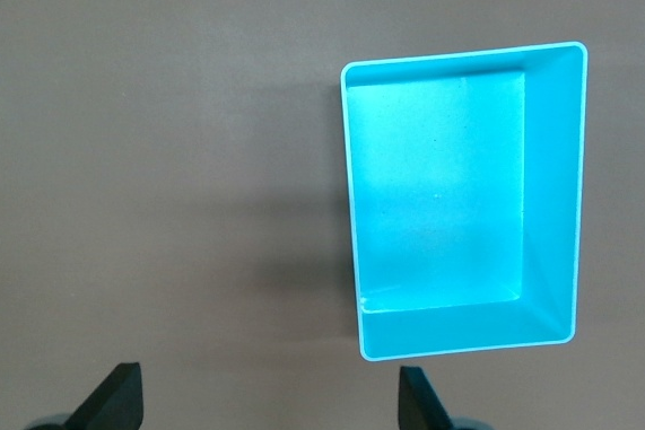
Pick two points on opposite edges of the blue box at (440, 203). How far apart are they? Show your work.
Actual size ≈ 25.1 cm
Opposite edges: (350, 210), (581, 193)
Size in pixels = √((581 − 350)² + (210 − 193)²) = 232 px
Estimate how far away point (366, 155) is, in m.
0.537
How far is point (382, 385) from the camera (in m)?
0.606
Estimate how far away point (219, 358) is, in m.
0.596
